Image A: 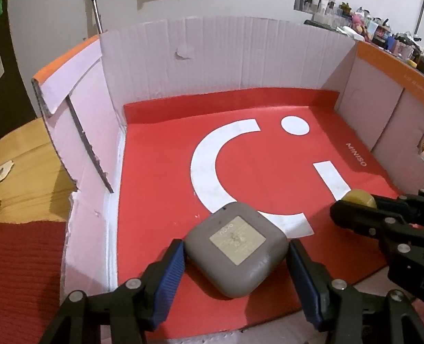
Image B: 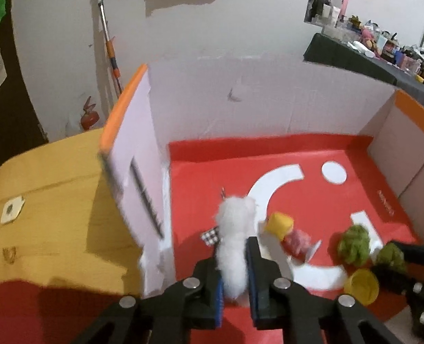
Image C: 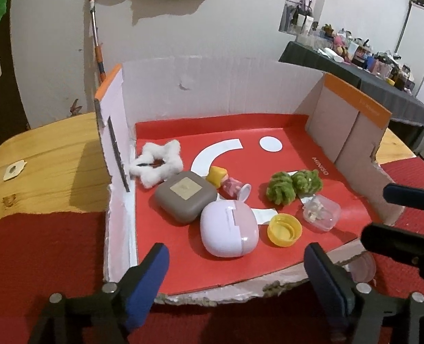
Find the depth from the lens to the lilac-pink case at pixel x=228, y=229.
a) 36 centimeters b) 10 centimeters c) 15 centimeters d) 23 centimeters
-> c
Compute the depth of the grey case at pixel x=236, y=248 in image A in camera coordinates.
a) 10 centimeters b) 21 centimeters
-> a
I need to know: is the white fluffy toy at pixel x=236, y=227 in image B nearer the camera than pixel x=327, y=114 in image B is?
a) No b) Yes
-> b
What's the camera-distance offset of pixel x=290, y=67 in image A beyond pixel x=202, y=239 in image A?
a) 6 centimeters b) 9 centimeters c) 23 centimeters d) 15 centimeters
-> b
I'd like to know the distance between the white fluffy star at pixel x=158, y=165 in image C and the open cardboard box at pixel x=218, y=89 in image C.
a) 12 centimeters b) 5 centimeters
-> a
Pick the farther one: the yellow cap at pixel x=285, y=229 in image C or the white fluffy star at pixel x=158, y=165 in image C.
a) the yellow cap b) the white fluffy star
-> b
